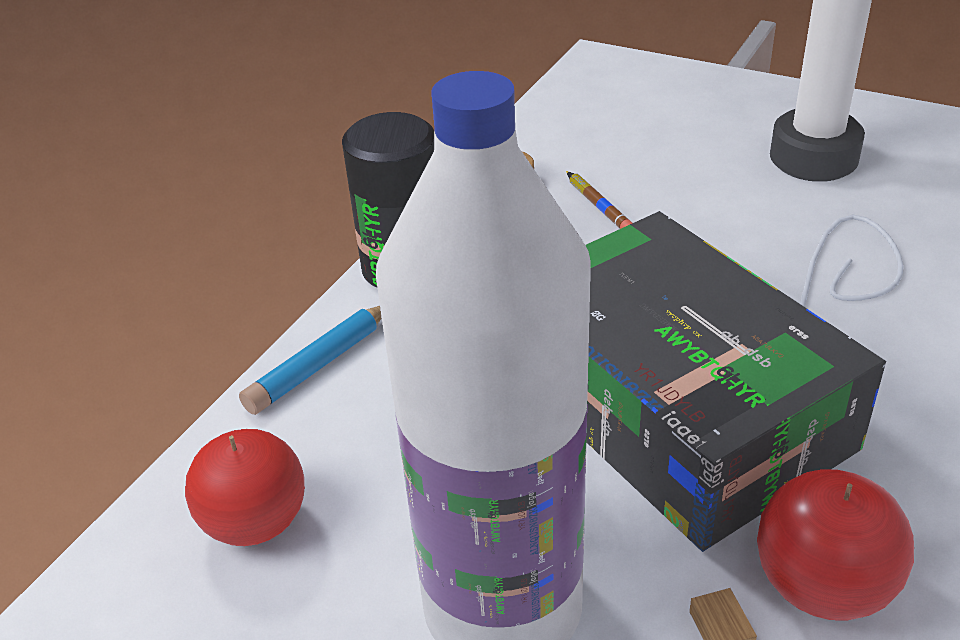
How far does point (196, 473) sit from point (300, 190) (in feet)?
5.741

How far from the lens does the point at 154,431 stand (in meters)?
1.730

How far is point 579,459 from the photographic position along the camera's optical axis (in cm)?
47.3

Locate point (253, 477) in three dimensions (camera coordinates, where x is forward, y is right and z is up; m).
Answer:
(0.577, -0.126, -0.087)

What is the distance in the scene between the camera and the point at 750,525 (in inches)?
23.87

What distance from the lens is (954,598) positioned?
562 mm

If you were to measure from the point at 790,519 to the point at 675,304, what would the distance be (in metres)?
0.165

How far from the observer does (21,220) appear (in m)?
2.241

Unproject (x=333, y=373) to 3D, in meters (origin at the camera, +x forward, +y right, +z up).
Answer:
(0.725, -0.102, -0.037)

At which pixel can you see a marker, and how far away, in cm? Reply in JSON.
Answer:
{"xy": [309, 360], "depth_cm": 71.2}

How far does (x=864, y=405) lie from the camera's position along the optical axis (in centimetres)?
61.3

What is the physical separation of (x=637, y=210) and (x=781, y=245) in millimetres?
120

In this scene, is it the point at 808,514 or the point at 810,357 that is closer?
the point at 808,514

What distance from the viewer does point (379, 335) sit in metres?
0.753

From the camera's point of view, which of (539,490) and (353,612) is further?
(353,612)

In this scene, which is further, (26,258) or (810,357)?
(26,258)

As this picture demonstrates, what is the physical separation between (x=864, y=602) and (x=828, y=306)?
0.940ft

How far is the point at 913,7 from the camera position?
9.314 ft
